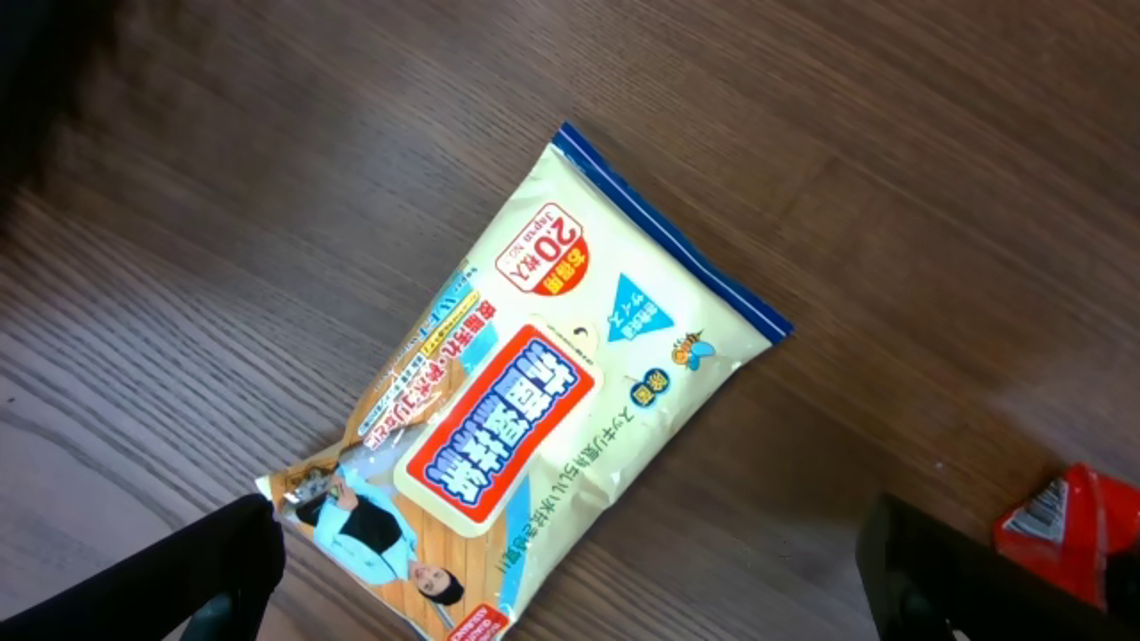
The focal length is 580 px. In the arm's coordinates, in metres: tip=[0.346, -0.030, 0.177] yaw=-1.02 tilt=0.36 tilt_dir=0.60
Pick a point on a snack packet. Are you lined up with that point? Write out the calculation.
Snack packet: at (588, 330)
Where the gripper would land: (576, 363)
Error right in the picture: about 0.005 m
Error up in the picture: about 0.014 m
Picture right, in the arm's axes = (cos(yaw), sin(yaw)) = (cos(-1.02), sin(-1.02)) = (0.523, -0.852)
Picture up, in the arm's axes = (-sin(yaw), cos(yaw)) = (0.852, 0.523)
Move = error right * picture right + error up * picture up = 0.005 * (0.523, -0.852) + 0.014 * (0.852, 0.523) = (0.015, 0.003) m
New position = tip + move = (0.346, -0.030) + (0.015, 0.003) = (0.361, -0.027) m
Length of the move = sqrt(0.015^2 + 0.003^2) = 0.015 m
Lined up (within 0.02 m)? 0.015 < 0.02, so yes
